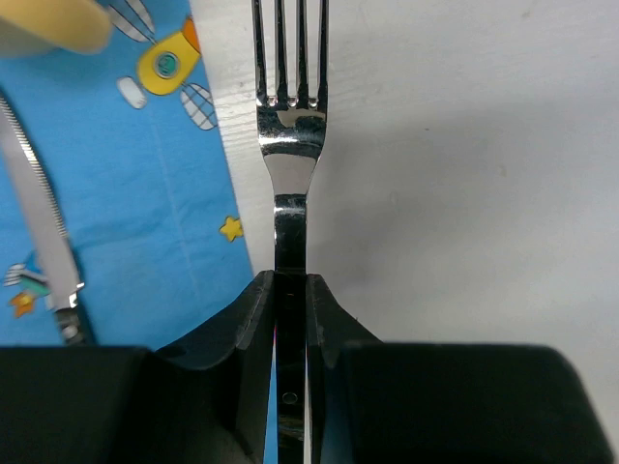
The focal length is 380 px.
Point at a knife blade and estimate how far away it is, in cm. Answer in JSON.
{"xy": [40, 207], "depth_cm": 18.4}
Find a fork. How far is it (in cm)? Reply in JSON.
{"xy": [291, 121], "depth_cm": 13.1}
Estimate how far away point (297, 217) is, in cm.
13.7
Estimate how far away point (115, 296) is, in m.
0.196
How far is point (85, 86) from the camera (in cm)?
17.1
